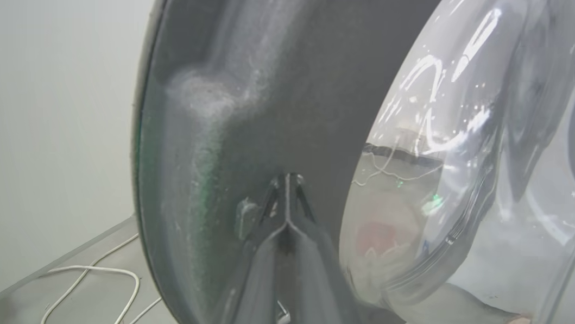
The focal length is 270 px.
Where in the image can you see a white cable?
(88, 268)

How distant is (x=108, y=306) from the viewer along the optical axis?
0.68 meters

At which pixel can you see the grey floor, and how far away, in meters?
(78, 307), 0.688 meters

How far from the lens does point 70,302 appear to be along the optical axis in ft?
2.30

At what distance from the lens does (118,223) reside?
36.51 inches

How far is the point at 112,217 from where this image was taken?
90.8 cm

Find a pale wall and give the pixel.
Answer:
[39, 114]

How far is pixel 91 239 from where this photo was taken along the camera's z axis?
87.8 centimetres
